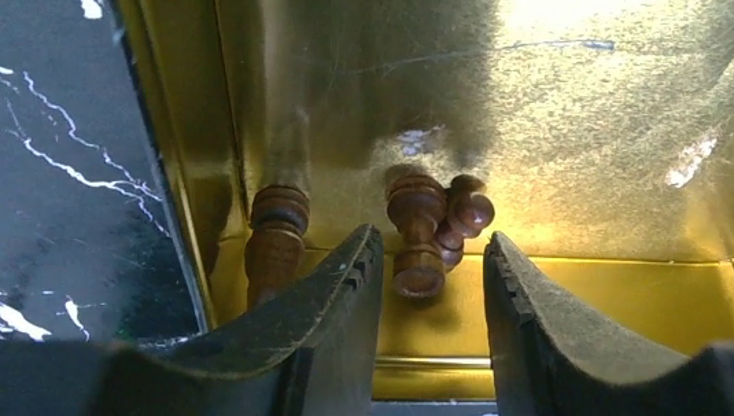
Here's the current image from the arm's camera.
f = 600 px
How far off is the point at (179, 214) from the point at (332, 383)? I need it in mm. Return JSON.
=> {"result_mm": 45}
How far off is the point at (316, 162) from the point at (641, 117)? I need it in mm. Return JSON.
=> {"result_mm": 89}
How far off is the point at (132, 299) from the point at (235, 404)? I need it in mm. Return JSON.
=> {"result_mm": 199}
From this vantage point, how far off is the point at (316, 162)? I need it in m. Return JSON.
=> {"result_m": 0.166}
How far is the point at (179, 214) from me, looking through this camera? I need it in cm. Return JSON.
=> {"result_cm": 11.0}
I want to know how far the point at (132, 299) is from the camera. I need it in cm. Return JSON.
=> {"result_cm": 23.0}
